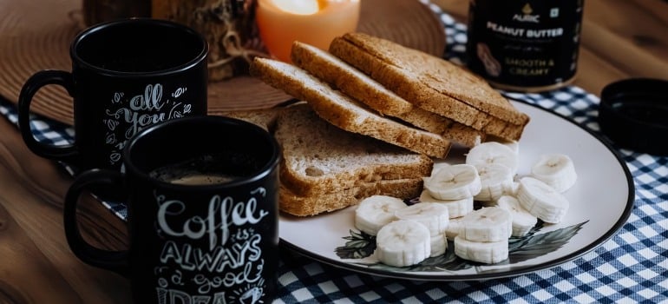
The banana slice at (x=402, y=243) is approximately 3.0 cm in width.
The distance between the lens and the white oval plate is 74.9 cm.
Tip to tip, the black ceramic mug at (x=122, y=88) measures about 11.6 cm.
